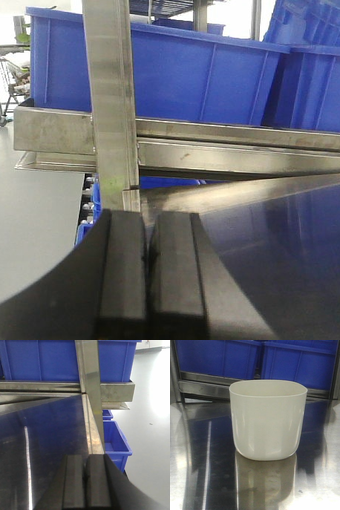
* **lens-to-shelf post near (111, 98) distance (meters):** 0.507
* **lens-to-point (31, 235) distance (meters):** 1.790
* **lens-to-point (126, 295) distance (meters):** 0.076
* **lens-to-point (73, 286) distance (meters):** 0.076
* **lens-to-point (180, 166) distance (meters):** 0.604
